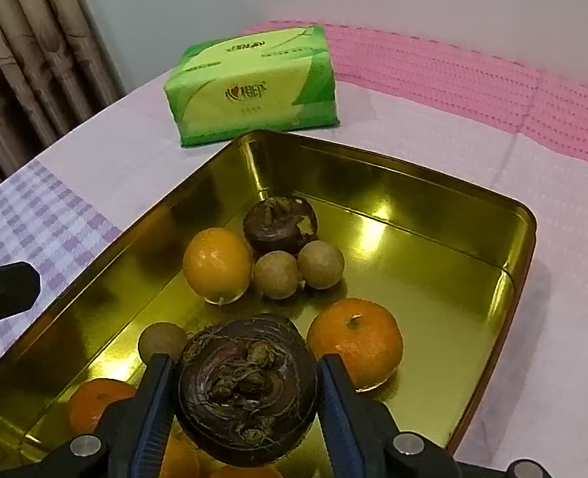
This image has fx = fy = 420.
1. Estimate depth: the surface at (502, 327). (in millimetres)
144 mm.
2. Estimate depth: the surface at (35, 247). (in millimetres)
289 mm.
3. Estimate depth: the surface at (287, 144). (in millimetres)
247 mm.
4. Estimate depth: the surface at (272, 355). (in millimetres)
106 mm.
